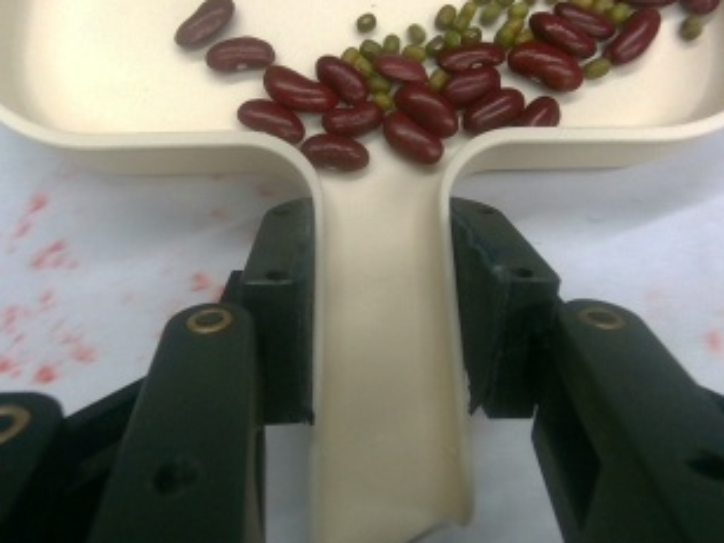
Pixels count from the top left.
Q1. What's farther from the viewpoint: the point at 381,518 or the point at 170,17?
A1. point at 170,17

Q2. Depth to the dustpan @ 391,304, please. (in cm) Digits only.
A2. 10.1

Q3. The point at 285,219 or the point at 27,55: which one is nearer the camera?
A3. point at 285,219

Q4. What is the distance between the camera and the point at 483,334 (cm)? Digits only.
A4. 8.0

